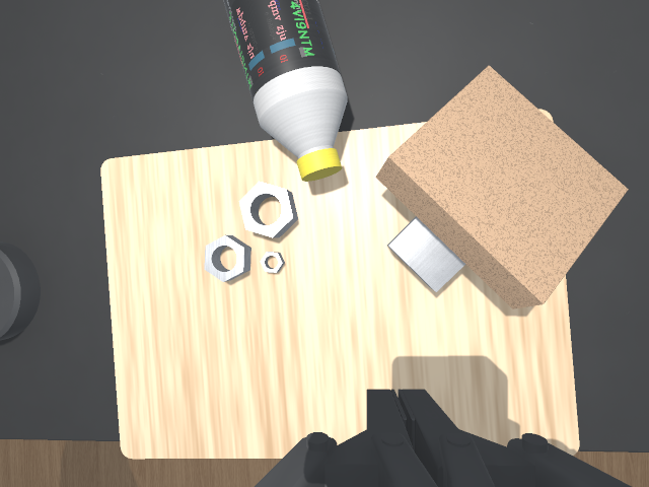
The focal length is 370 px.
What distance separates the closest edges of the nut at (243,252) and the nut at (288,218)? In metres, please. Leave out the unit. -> 0.013
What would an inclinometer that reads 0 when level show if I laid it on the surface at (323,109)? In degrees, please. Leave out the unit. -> 48
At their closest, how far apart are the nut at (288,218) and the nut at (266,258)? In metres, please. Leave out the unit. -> 0.011
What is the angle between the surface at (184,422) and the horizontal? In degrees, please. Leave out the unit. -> 0
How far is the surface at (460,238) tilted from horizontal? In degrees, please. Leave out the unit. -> 68
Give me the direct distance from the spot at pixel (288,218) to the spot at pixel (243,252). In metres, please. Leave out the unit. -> 0.044
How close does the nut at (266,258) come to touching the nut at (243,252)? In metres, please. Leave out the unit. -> 0.010
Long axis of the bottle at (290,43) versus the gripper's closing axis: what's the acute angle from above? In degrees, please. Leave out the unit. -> 74
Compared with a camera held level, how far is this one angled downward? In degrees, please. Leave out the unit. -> 83
